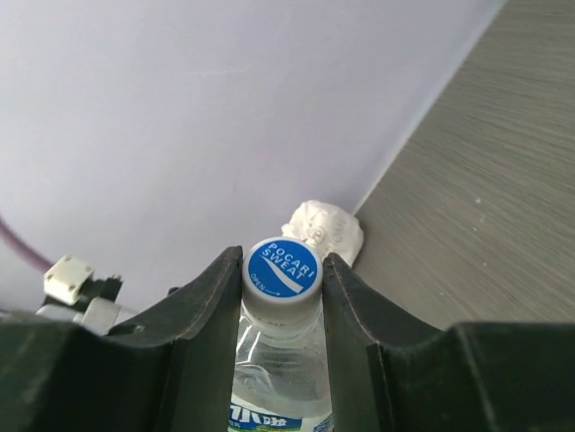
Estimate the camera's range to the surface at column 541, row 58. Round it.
56 cm
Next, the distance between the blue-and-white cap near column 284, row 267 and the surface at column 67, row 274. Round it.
14 cm
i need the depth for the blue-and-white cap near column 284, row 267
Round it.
13 cm
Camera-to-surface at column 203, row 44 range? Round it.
63 cm
